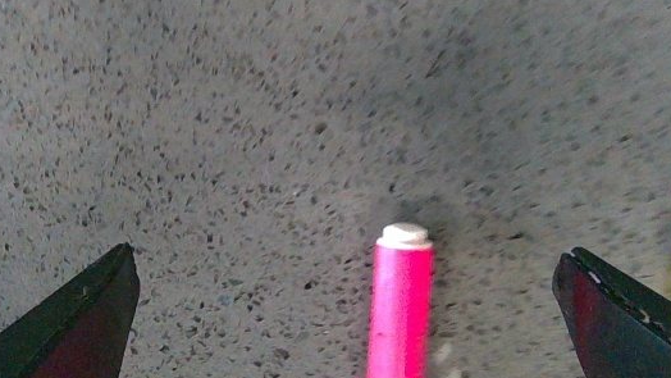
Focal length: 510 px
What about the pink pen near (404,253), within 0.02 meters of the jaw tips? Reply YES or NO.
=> NO
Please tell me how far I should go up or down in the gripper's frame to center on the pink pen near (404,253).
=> 0.025 meters down
